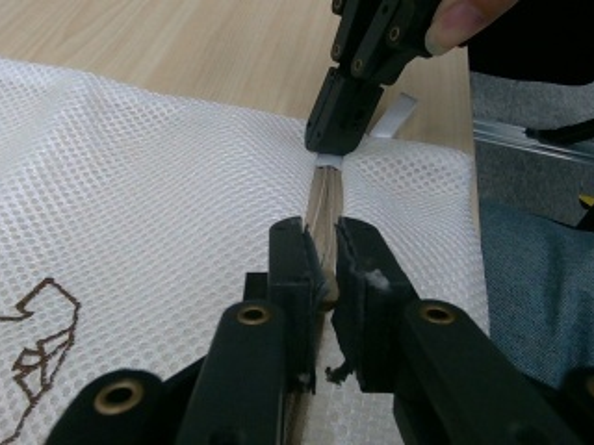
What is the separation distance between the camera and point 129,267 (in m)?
0.163

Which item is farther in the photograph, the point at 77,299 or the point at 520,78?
the point at 520,78

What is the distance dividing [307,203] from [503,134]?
1.376m

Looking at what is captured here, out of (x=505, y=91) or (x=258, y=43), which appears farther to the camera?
(x=505, y=91)

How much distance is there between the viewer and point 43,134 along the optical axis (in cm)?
18.7

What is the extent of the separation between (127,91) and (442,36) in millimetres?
159

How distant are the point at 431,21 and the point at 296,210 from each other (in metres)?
0.091

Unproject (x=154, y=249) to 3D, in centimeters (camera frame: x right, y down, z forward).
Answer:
(-6.0, 1.1, 16.8)

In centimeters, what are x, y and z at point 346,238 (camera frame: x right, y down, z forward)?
(1.2, 0.4, 9.8)

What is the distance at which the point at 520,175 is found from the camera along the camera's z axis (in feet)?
4.170

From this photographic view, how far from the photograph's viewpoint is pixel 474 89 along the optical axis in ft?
4.901

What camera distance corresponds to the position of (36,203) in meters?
0.172

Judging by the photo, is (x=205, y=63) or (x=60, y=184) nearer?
(x=60, y=184)

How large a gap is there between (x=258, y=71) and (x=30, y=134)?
5.06 inches

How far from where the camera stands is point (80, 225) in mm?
170

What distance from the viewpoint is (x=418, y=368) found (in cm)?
6.3

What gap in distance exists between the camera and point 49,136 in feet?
0.613

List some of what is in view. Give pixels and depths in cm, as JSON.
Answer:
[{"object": "brown stitched logo", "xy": [34, 343], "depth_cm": 14.3}]
